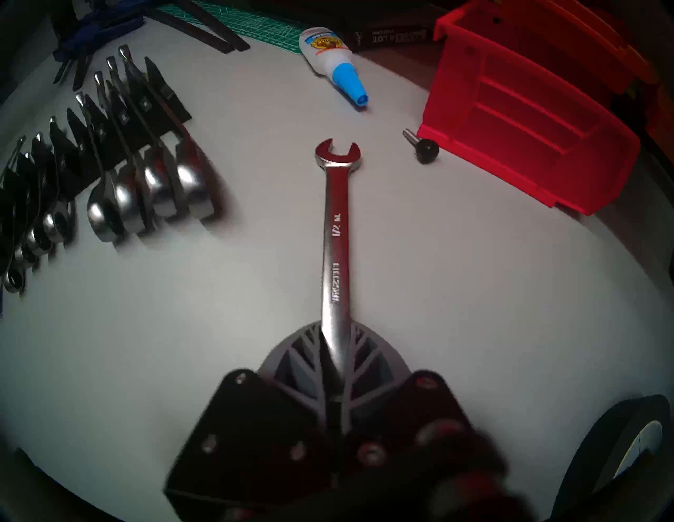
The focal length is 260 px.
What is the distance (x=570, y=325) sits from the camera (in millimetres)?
120

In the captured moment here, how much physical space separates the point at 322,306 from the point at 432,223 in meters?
0.08

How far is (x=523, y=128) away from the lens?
124 millimetres

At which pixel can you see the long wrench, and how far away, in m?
(337,232), 0.135 m

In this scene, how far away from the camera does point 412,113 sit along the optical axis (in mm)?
183

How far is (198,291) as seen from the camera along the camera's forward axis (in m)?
0.13

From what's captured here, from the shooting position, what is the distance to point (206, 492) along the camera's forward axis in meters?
0.04

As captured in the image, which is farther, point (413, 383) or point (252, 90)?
point (252, 90)

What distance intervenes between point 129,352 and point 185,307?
36 millimetres

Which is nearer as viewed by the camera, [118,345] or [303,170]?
[118,345]

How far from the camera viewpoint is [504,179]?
0.16m

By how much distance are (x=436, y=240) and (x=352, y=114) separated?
11.3 centimetres

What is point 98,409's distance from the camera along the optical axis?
0.328 feet

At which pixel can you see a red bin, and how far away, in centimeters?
[520, 109], 11.7 centimeters

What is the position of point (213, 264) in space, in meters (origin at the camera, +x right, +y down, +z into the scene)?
(-0.063, 0.003, 0.133)

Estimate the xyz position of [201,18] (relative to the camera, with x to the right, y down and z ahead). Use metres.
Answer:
(-0.170, -0.312, 0.263)

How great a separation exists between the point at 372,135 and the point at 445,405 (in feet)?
0.54

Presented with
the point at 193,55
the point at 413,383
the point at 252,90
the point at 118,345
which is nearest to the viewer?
the point at 413,383

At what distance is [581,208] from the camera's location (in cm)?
13.6

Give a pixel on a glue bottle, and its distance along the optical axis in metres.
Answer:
[331, 55], 0.182 metres
